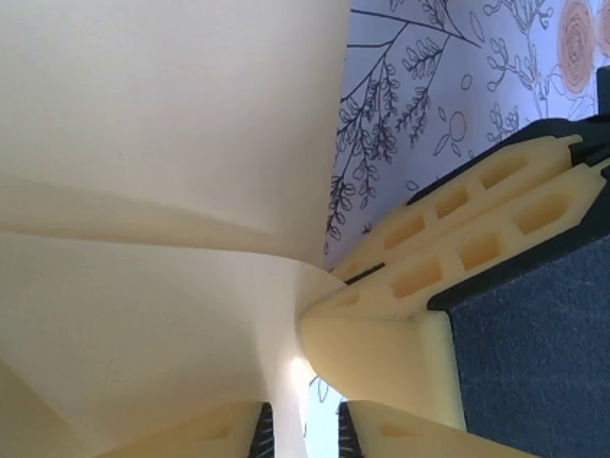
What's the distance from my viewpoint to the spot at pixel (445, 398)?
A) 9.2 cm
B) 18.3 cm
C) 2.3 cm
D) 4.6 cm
A
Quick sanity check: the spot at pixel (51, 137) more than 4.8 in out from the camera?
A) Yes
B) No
B
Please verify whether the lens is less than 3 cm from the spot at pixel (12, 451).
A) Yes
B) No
B
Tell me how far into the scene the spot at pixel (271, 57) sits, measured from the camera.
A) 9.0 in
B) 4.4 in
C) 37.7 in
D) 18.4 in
B
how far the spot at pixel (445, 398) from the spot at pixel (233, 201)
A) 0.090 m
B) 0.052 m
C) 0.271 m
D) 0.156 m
B
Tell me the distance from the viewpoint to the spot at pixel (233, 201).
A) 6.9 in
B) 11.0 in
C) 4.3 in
C
